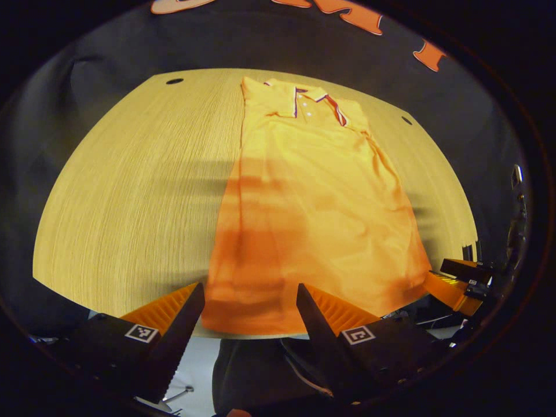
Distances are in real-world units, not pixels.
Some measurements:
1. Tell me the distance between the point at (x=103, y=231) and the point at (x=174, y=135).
The vector from the point at (x=103, y=231) to the point at (x=174, y=135) has a length of 20.7 cm.
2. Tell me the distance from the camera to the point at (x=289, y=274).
As far as I can tell, the point at (x=289, y=274) is 18.7 cm from the camera.
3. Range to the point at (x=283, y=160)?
Looking through the camera, the point at (x=283, y=160) is about 26.3 cm away.
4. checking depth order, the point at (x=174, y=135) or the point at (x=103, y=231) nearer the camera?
Comparing the point at (x=174, y=135) and the point at (x=103, y=231), the smaller distance from the camera belongs to the point at (x=103, y=231).
